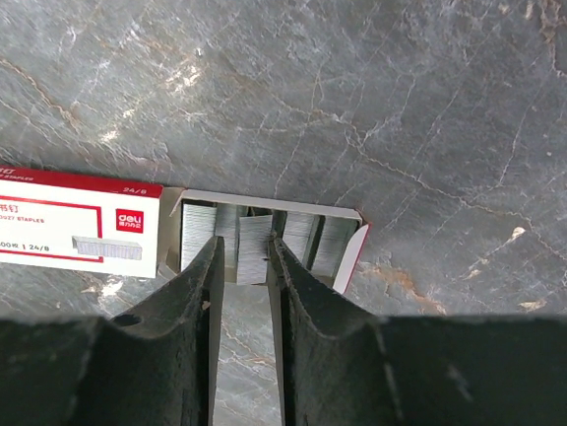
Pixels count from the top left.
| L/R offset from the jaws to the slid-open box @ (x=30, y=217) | left by 7.8 centimetres |
